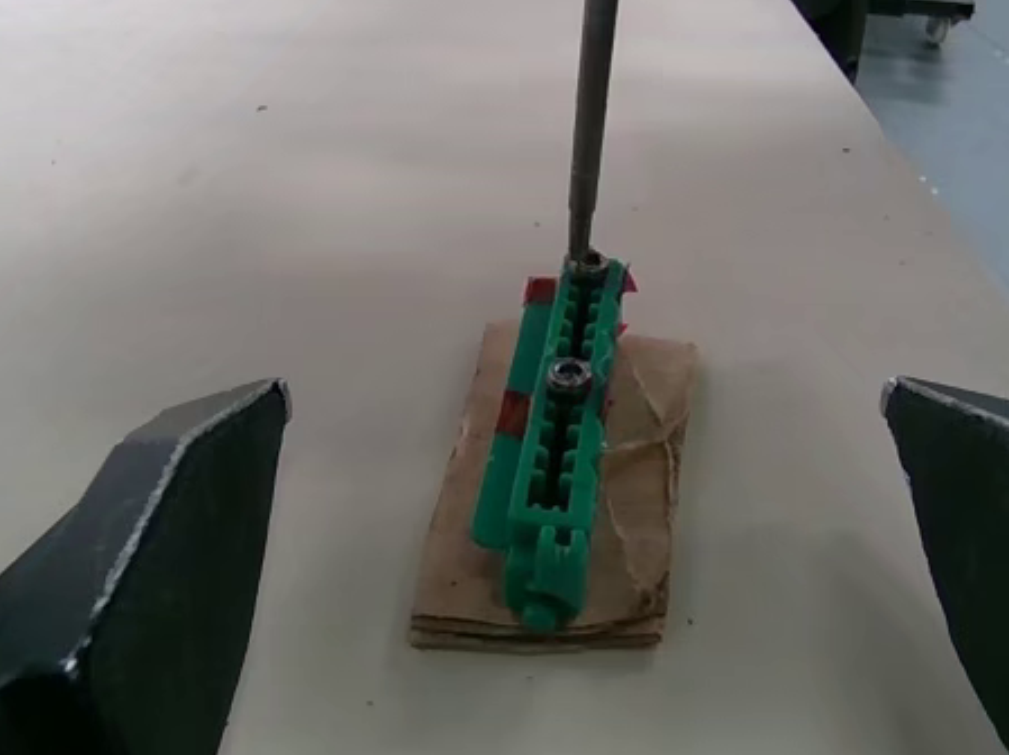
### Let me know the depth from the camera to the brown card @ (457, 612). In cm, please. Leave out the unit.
9.5

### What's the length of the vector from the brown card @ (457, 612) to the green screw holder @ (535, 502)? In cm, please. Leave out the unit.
1.5

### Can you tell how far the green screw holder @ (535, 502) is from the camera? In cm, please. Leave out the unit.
9.4

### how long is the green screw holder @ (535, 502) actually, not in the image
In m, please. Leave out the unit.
0.043

